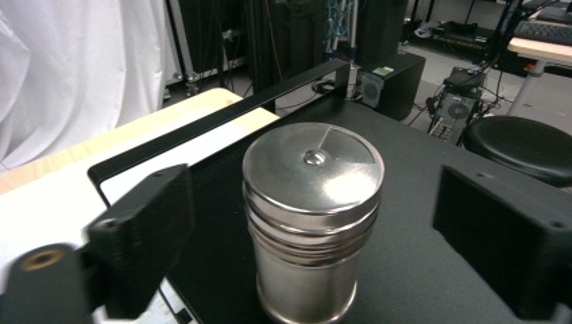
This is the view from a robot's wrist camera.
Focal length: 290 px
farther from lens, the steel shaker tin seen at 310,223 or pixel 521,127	Pixel 521,127
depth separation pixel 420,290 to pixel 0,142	117 centimetres
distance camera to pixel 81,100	145 centimetres
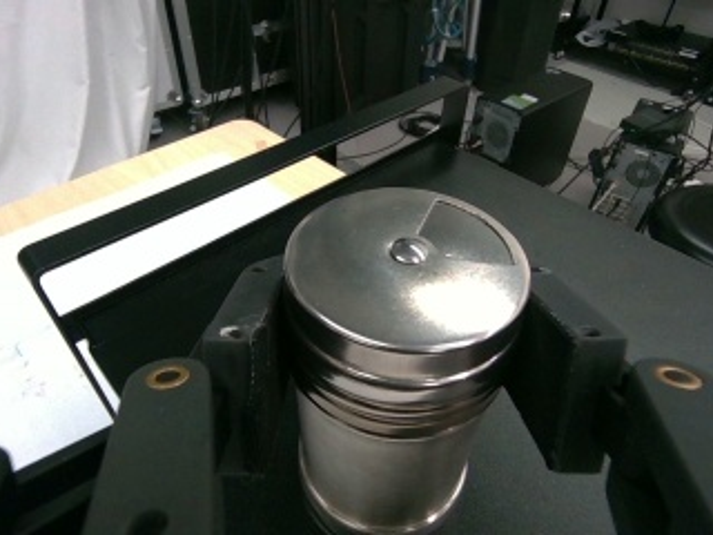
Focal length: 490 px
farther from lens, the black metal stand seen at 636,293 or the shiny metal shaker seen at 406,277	The black metal stand
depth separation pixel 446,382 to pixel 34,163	140 centimetres
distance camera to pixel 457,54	219 centimetres
